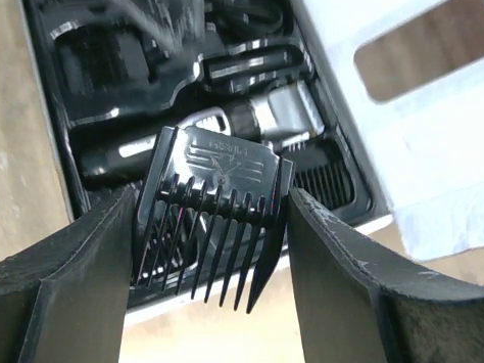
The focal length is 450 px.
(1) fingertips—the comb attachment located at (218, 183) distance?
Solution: 1.2cm from the fingertips.
